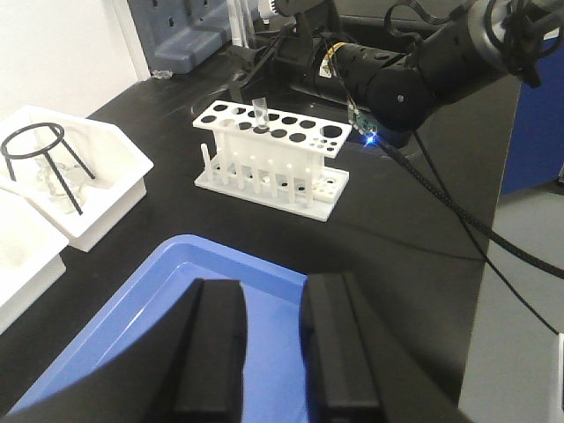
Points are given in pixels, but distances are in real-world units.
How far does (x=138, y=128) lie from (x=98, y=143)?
17.0 cm

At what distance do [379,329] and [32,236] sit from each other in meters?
0.535

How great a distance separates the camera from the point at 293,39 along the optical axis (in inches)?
17.66

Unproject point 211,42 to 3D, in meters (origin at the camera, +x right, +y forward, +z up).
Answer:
(-0.139, 0.962, 0.339)

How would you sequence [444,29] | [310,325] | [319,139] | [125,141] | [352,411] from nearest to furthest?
[352,411] < [310,325] < [444,29] < [319,139] < [125,141]

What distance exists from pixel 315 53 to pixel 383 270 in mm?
265

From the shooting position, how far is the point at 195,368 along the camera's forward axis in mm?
83

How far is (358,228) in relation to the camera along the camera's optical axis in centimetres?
57.5

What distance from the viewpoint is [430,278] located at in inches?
20.08

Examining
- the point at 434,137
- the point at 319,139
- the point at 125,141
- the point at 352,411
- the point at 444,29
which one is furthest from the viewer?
the point at 434,137

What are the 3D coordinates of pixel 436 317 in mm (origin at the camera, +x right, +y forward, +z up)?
(176, 473, -132)

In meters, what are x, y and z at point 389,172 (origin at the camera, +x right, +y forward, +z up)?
(0.174, 0.652, 0.035)

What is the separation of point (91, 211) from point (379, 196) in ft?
1.275

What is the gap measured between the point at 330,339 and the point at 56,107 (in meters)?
0.848

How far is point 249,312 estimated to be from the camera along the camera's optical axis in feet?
1.616

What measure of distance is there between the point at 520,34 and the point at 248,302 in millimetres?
369

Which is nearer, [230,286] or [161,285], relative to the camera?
[230,286]

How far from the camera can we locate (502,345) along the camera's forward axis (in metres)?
1.265

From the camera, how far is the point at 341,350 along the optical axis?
0.280ft

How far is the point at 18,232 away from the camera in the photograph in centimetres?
53.3

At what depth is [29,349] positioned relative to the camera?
48.3cm

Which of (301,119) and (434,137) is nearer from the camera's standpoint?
(301,119)
